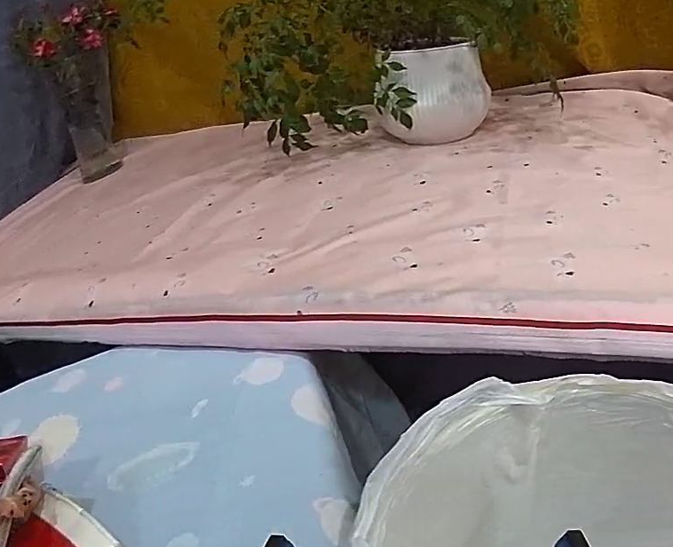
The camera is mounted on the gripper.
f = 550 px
pixel of the pink bedspread	<387, 241>
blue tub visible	0
potted plant (x, y)	<431, 91>
